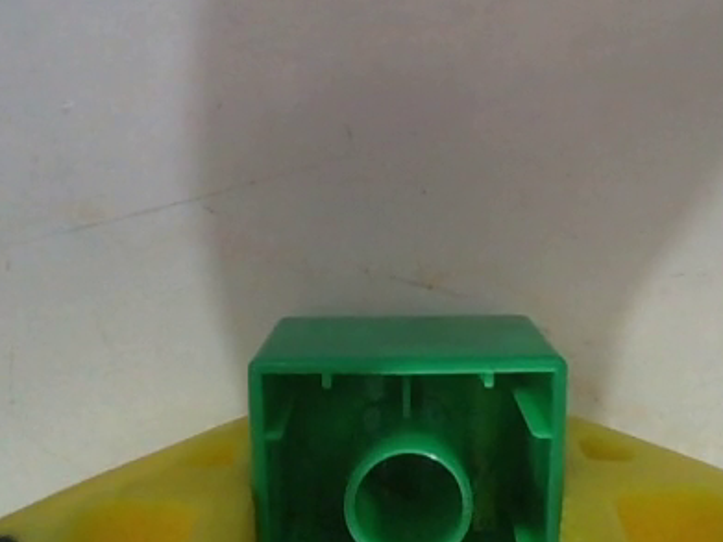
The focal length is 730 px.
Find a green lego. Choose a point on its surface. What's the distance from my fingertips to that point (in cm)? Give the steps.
Where the fingertips would meet: at (408, 456), depth ~ 9.4 cm
Green lego: at (409, 431), depth ~ 7.6 cm
Ahead = object depth - fingertip depth = 7.6 - 9.4 = -1.8 cm
Right of the fingertips ~ 0.0 cm
Down from the fingertips ~ -0.9 cm
Straight-line distance = sqrt(ahead**2 + right**2 + down**2) = sqrt((-1.8)**2 + 0.0**2 + (-0.9)**2) = 2.0 cm
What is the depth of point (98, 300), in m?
0.094
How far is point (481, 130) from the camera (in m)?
0.095
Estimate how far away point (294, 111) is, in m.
0.094
